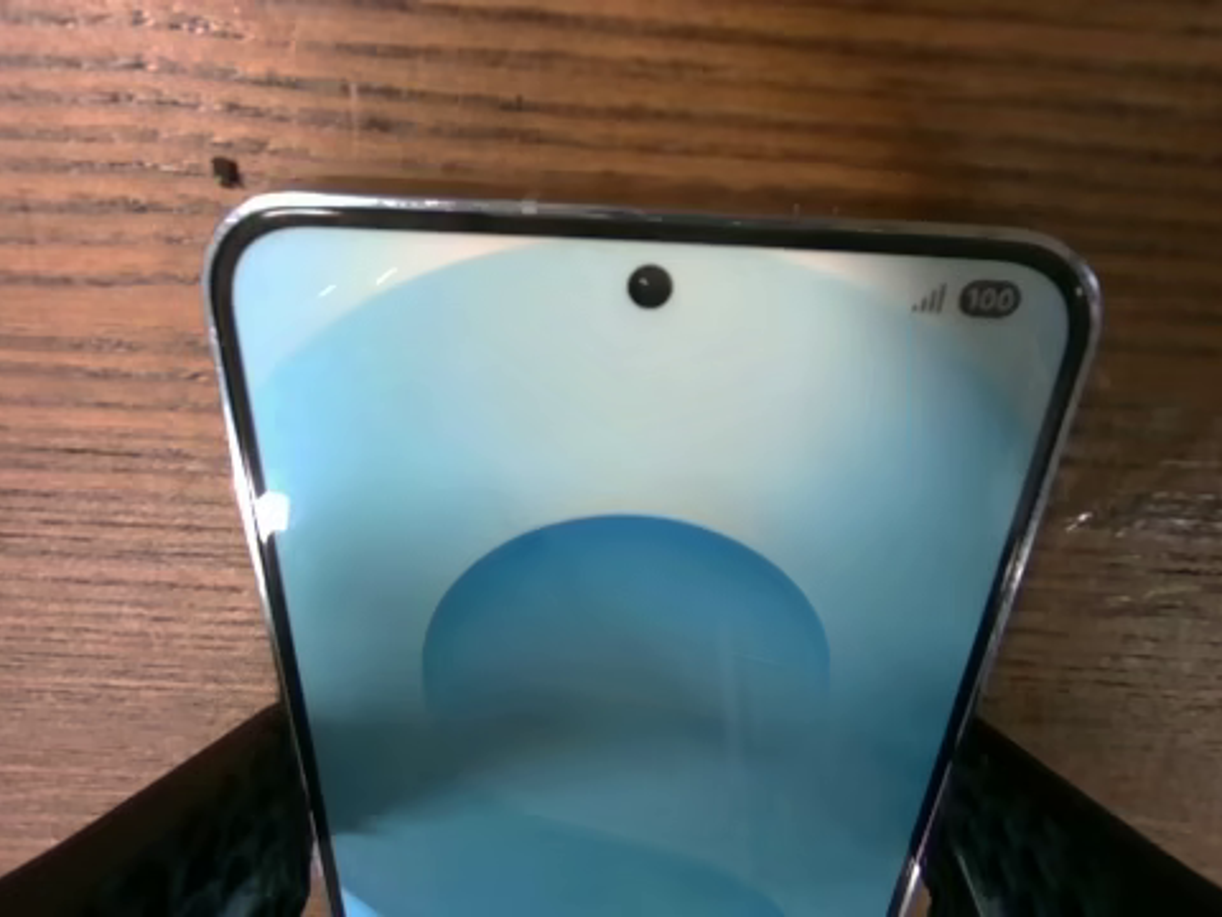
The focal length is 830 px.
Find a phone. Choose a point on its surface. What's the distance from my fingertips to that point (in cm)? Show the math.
Where the fingertips would meet: at (615, 753), depth ≈ 9.5 cm
Phone: at (647, 444), depth ≈ 6.9 cm
Ahead = object depth - fingertip depth = 6.9 - 9.5 = -2.6 cm
Right of the fingertips ≈ 0.3 cm
Down from the fingertips ≈ -3.5 cm
Total distance = sqrt(ahead^2 + right^2 + down^2) = sqrt((-2.6)^2 + 0.3^2 + (-3.5)^2) = 4.4 cm
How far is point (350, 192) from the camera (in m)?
0.07
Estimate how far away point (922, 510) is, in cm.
7.2
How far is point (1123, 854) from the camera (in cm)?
6.2
